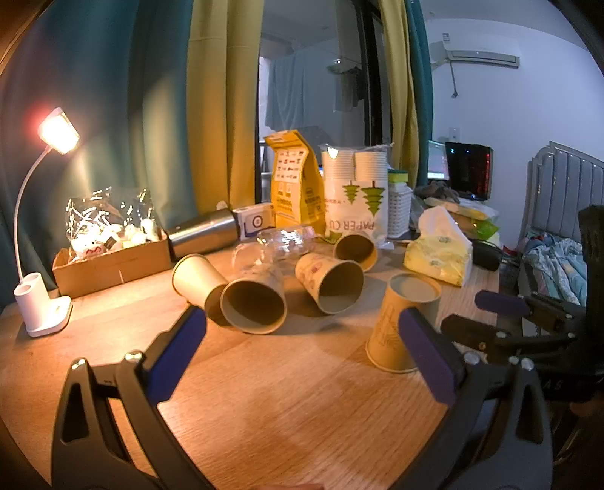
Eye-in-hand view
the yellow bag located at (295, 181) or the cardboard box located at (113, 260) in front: the cardboard box
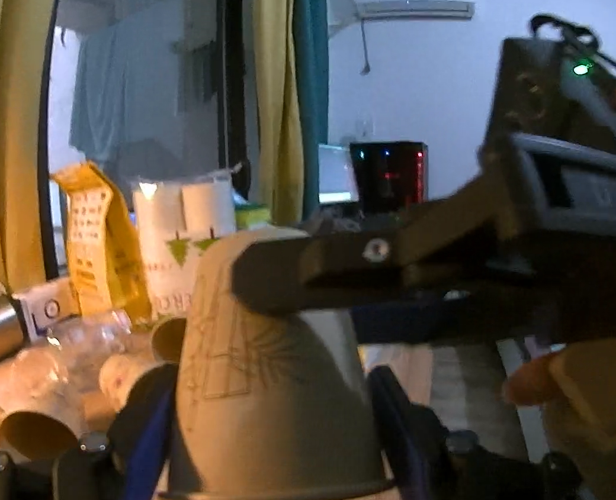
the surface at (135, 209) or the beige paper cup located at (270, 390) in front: the beige paper cup located at (270, 390)
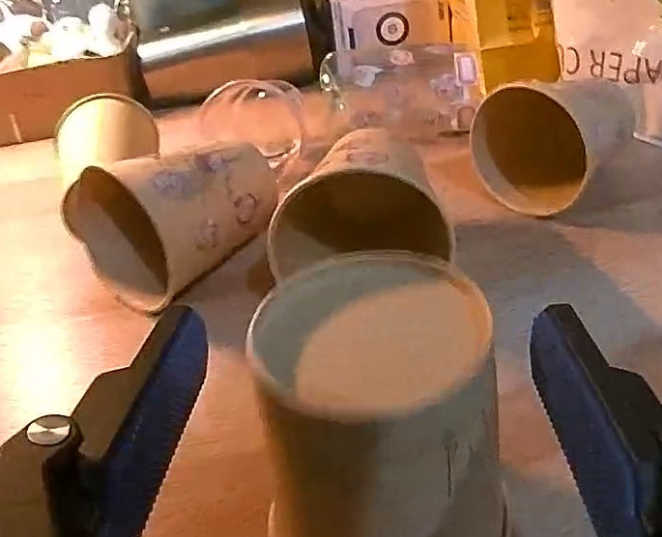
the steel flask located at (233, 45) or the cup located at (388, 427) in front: the cup
